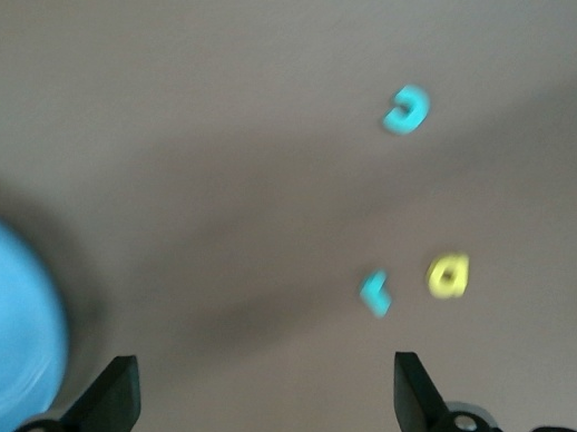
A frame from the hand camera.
To grab the blue plate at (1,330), do I steer left or right? Use a full sentence.
=> To line up with the blue plate, the gripper must shift left.
If the hand keeps moving straight where it points, how far until the fingertips are level with the blue plate in cm? Use a full sentence.
=> Projected onto the approach axis, the distance from the fingertips to the blue plate comes to 11.9 centimeters.
